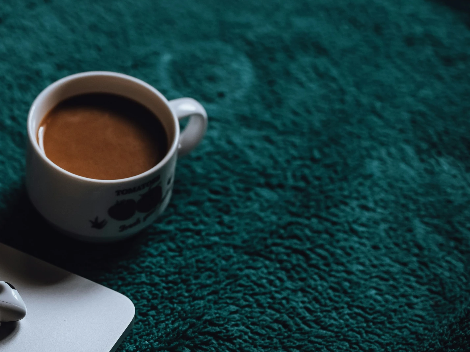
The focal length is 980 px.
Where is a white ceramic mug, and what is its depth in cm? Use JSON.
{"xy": [116, 194], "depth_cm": 49.6}
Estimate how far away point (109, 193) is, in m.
0.49
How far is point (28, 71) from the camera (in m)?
0.62
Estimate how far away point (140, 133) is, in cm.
53.8
